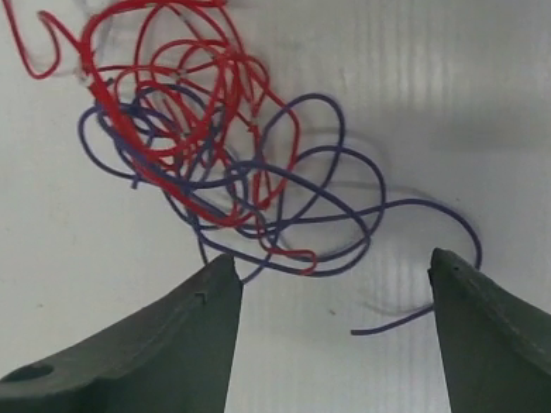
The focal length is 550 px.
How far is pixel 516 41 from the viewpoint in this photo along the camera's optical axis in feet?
0.52

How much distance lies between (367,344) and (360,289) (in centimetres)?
2.2

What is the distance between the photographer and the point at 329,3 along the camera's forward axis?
17.7cm

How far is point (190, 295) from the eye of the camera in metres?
0.11

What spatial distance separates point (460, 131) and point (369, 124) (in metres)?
0.03

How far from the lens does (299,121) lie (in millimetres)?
190

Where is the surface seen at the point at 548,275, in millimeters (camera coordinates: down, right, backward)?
(23, 90, -172)

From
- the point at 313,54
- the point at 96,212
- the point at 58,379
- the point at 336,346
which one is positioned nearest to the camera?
the point at 58,379

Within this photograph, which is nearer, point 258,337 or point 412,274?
point 412,274

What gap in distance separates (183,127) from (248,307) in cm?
7.3

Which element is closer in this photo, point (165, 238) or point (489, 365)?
point (489, 365)

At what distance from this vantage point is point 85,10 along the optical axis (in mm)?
210

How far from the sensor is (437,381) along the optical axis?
19.6cm

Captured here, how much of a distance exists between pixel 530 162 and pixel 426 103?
38 mm

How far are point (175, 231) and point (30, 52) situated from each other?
0.09m

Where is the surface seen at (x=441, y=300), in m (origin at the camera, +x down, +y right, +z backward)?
(0.023, 0.041, -0.132)

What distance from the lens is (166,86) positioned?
20.4 cm

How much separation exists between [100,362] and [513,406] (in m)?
0.06

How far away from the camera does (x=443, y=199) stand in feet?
0.59

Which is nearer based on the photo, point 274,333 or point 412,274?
point 412,274

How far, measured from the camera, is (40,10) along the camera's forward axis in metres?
0.22

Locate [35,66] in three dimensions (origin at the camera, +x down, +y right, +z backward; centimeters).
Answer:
(-5.5, -9.3, -22.4)

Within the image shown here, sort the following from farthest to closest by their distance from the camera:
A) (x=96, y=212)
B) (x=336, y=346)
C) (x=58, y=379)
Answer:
(x=96, y=212) > (x=336, y=346) > (x=58, y=379)
